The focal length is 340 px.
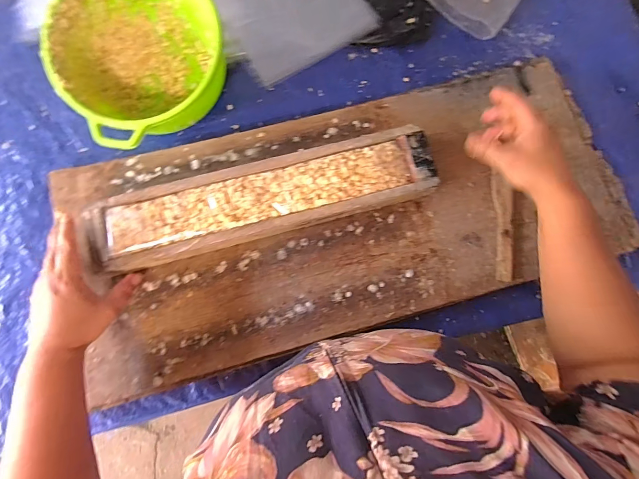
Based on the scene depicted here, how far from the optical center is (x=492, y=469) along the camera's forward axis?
19.5 cm

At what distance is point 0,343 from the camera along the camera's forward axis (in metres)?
0.427

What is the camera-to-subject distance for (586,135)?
48.6 centimetres

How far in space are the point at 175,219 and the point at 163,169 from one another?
3.65 inches

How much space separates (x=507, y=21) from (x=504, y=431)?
59.3 cm

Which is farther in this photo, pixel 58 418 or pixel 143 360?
pixel 143 360

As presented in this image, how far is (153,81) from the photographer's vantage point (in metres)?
0.492

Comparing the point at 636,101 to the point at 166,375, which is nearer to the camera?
the point at 166,375

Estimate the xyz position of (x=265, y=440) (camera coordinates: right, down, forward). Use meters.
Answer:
(-0.039, 0.144, 0.243)

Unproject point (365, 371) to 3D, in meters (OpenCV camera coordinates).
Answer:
(0.036, 0.103, 0.265)

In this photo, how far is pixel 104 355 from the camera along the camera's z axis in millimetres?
404

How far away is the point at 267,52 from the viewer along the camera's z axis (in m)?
0.499

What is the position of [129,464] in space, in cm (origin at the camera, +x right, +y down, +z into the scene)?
(-65.1, 77.6, 116.8)

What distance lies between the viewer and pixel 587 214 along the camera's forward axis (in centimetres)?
33.6

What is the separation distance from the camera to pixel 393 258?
0.438m

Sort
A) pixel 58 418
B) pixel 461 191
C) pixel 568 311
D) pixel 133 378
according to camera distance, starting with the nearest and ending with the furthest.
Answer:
pixel 58 418 → pixel 568 311 → pixel 133 378 → pixel 461 191

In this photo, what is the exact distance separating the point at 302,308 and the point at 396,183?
194mm

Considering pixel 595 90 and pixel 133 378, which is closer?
pixel 133 378

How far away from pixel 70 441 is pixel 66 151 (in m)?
0.371

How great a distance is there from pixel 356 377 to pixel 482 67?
0.504 m

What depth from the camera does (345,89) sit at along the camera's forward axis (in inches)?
20.12

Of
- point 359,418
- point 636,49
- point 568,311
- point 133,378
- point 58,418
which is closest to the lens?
point 359,418

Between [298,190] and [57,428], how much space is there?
0.334 meters
